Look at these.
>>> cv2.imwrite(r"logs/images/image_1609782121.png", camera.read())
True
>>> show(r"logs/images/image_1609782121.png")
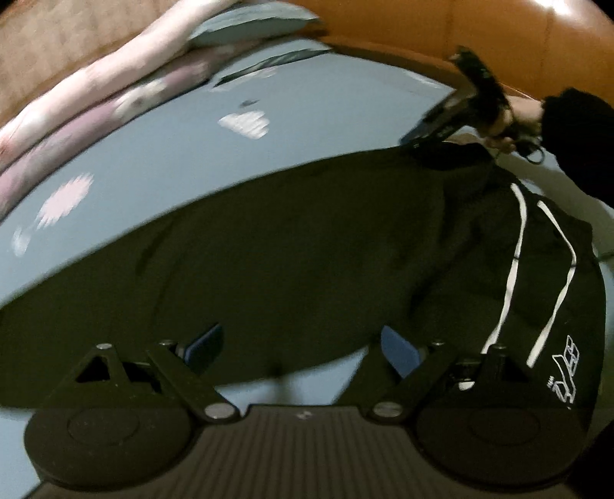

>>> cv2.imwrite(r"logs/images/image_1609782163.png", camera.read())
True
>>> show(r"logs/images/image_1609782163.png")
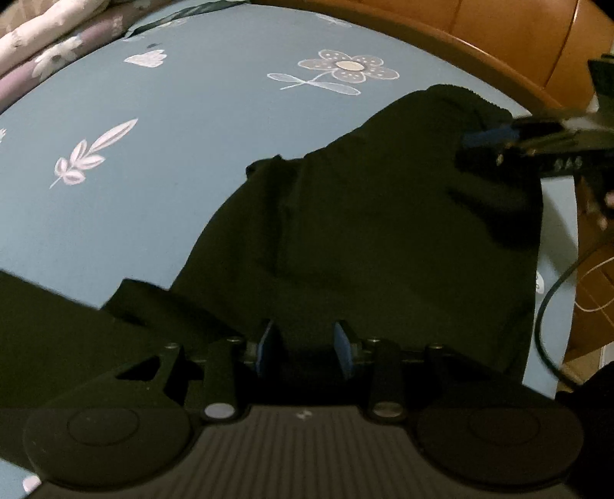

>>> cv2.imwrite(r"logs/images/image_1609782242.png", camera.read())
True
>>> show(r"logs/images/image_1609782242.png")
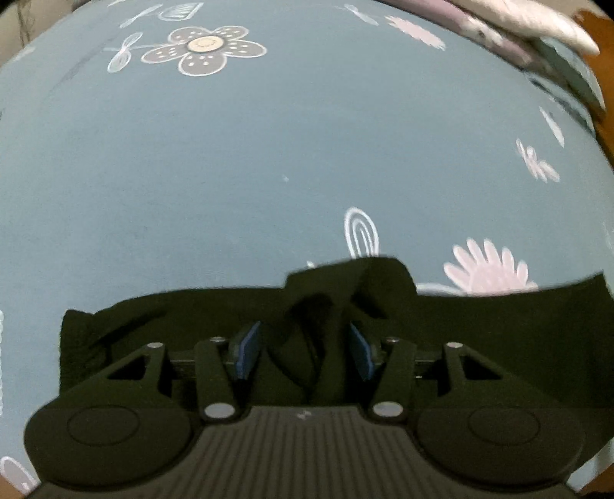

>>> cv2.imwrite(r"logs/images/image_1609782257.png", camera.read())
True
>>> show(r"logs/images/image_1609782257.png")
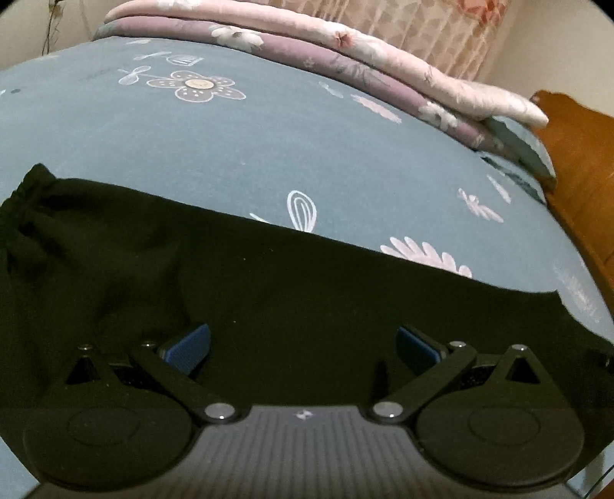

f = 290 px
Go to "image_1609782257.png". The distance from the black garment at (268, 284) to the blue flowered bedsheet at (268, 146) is 207 mm.
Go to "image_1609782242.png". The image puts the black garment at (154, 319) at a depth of 154 mm.
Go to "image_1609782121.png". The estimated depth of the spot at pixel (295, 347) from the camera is 224 mm.
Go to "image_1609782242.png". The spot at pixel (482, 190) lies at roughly 277 mm from the camera.
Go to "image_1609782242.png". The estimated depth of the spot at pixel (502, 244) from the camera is 254 mm.
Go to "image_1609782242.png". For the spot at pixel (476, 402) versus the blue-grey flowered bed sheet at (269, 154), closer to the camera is the spot at pixel (476, 402).
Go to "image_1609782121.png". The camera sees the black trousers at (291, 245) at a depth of 286 mm.
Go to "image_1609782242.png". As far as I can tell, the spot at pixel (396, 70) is 346 mm from the camera.
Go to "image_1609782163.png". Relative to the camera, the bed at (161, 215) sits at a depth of 206 mm.
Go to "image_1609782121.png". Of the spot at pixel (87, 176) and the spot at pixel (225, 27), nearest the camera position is the spot at pixel (87, 176).
